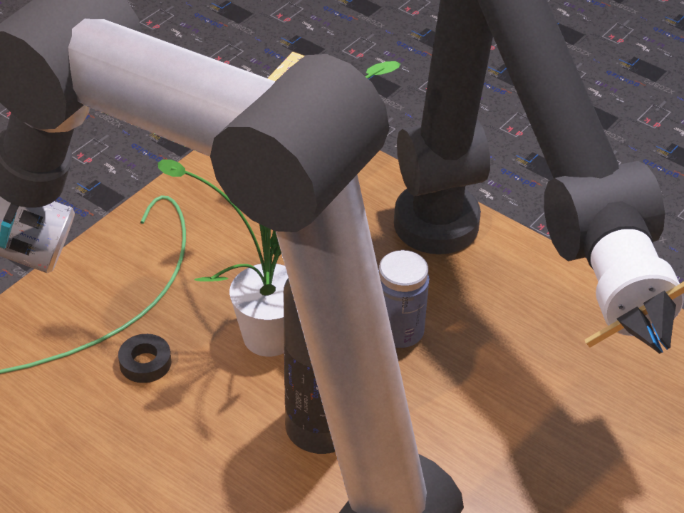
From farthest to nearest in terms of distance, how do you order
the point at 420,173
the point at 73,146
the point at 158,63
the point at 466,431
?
1. the point at 73,146
2. the point at 420,173
3. the point at 466,431
4. the point at 158,63

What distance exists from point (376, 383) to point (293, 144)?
0.927ft

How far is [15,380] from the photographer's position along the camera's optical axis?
168.4 centimetres

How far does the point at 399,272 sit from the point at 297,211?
58.8 cm

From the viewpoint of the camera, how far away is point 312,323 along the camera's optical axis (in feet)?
3.922

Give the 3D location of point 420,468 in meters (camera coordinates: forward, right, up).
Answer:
(1.347, 0.076, -0.208)

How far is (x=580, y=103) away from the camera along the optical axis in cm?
144.6

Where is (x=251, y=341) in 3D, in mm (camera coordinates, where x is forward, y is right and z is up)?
(1701, -112, -105)

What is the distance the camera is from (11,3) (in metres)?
3.322

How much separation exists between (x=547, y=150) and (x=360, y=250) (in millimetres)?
377

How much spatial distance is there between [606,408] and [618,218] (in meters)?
0.361

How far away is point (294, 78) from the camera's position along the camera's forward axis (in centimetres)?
110.1

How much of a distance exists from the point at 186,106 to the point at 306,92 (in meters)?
0.110

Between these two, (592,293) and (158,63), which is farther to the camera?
(592,293)

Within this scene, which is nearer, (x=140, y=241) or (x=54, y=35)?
(x=54, y=35)

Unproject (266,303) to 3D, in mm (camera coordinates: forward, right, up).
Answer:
(1667, -91, -57)

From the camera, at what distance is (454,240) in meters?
1.834

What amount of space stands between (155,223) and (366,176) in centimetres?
30.8

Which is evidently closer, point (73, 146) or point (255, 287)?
point (255, 287)

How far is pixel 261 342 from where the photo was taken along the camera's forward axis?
169.3cm

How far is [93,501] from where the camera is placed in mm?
1562

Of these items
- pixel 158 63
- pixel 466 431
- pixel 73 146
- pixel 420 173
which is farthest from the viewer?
pixel 73 146

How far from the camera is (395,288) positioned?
65.22 inches
